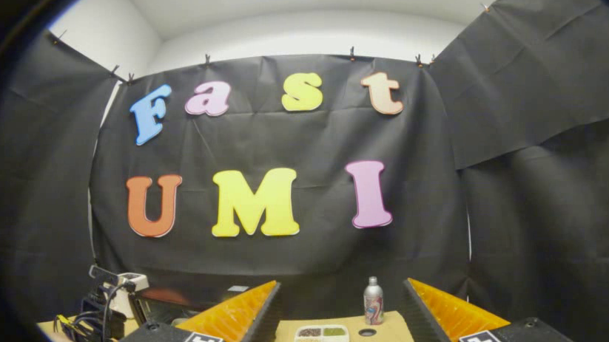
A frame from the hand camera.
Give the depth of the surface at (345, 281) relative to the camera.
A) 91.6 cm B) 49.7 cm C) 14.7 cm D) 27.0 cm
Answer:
A
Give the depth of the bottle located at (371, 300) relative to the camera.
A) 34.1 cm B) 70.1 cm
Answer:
B
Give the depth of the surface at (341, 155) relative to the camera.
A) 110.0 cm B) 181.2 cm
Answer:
A
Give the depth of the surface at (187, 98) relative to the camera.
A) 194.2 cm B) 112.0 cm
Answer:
B
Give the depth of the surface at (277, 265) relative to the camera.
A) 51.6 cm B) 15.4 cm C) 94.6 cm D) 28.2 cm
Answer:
C
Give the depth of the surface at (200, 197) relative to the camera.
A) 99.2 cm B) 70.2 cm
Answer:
A
